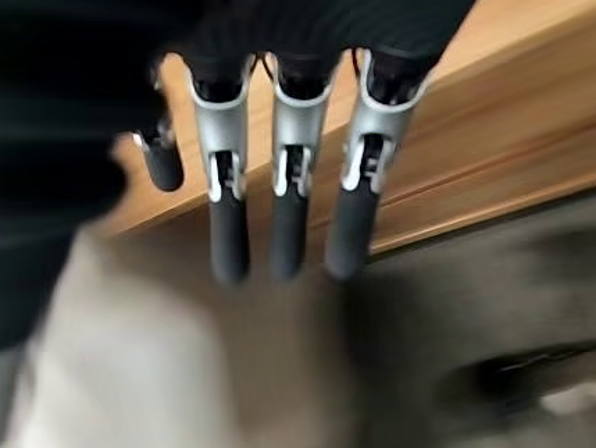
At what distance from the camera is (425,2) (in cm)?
7.1

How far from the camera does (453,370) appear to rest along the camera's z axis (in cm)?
66.5

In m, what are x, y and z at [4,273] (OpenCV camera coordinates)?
(-0.061, 0.010, 0.084)

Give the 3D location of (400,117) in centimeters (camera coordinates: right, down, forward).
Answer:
(2.5, -2.6, 11.6)

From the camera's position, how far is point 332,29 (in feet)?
0.235

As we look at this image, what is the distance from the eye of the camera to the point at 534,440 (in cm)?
61.1

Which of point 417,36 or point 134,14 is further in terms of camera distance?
point 417,36

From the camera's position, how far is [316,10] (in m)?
0.068

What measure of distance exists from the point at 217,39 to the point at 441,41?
1.42 inches

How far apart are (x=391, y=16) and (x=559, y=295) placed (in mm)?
683

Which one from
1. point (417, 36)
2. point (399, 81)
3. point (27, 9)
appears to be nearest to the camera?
point (27, 9)

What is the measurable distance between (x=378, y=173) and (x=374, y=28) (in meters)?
0.059

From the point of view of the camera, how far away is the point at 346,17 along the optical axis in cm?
7.0

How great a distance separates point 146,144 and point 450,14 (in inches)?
3.28

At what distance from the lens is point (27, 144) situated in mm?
59

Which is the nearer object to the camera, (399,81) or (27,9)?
(27,9)

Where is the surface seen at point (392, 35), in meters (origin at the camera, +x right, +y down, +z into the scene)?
(0.014, -0.029, 0.074)

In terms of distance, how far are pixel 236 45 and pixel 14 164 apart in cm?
3.8

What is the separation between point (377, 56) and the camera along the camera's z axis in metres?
0.083

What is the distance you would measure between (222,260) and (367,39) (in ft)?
0.330

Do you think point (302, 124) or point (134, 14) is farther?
point (302, 124)

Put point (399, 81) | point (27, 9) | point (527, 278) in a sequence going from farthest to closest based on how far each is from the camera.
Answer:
point (527, 278)
point (399, 81)
point (27, 9)

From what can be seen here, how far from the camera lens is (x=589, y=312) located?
24.82 inches
